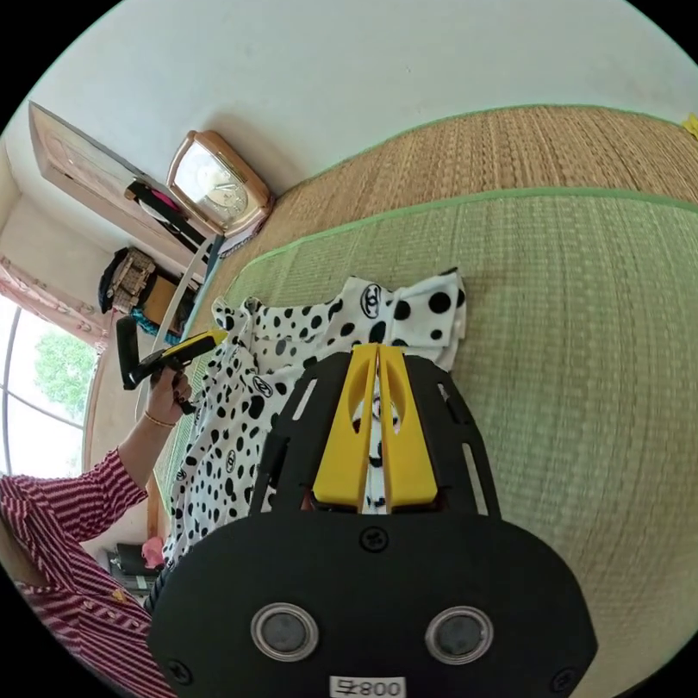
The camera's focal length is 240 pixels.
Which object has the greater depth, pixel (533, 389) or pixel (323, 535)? Checking pixel (533, 389) against pixel (323, 535), the farther from the camera turns out to be pixel (533, 389).
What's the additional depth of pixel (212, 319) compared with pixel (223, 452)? The range offset of pixel (212, 319) beyond pixel (223, 452) is 0.288 meters.
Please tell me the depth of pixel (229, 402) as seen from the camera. Pixel (229, 402) lies at roughly 0.404 meters from the camera.
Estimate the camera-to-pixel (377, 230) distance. Pixel (377, 230) is at a depth of 0.318 meters.
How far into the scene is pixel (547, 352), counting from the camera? From the lens, pixel (547, 352) is about 0.146 meters away.
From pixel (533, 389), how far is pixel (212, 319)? distance from pixel (533, 389) to pixel (212, 319) is roughly 0.763 meters
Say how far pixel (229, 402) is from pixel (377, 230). The estimated distance from pixel (377, 230) to pixel (229, 402) is 0.374 meters.
